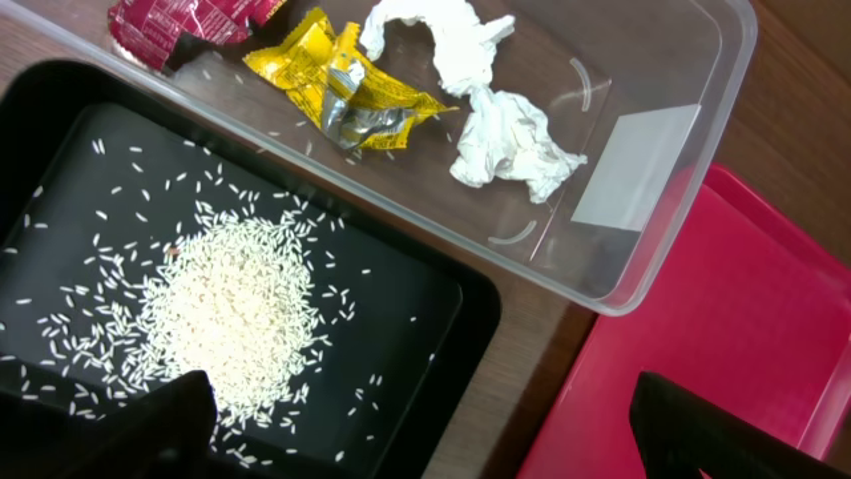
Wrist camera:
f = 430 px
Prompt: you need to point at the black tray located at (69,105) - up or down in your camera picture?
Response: up

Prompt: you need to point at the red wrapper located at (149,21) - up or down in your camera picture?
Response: up

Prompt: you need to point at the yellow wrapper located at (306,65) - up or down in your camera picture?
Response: up

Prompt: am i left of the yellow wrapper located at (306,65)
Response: no

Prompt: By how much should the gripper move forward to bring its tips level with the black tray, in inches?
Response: about 6.2 inches

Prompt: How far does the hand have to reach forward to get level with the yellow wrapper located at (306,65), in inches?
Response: about 7.6 inches

